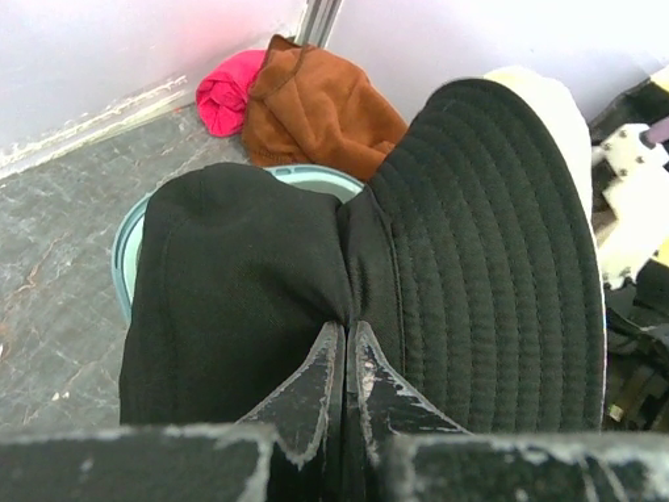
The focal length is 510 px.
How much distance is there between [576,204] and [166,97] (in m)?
0.539

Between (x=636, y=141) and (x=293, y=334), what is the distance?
20.6 centimetres

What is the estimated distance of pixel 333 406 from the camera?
0.283 ft

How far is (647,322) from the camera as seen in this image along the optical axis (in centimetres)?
42.1

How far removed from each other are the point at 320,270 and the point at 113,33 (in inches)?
17.24

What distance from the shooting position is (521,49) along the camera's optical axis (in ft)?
1.798

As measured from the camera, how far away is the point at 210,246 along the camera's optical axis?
0.161 meters

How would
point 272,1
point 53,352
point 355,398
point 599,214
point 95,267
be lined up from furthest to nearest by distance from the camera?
point 272,1, point 95,267, point 53,352, point 599,214, point 355,398

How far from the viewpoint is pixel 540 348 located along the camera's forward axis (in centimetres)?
15.2

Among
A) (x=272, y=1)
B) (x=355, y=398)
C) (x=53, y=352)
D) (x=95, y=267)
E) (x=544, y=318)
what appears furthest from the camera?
(x=272, y=1)

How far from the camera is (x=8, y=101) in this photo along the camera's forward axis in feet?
1.481

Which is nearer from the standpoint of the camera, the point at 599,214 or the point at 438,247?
the point at 438,247

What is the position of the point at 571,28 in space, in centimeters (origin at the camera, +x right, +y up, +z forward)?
(23.7, 22.3, 50.5)

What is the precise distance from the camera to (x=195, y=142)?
58.5cm

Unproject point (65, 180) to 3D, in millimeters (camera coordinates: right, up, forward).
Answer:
(-263, 69, 511)

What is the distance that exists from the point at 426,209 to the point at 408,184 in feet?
0.041

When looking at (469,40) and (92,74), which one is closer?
(92,74)

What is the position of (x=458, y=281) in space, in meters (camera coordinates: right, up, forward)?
(0.038, -0.010, 0.157)

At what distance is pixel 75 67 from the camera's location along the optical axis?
1.567 feet

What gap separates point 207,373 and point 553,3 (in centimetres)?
51.9

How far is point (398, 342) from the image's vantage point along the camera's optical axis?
0.497 ft

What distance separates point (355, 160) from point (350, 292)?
0.435 metres

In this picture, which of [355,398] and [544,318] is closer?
[355,398]
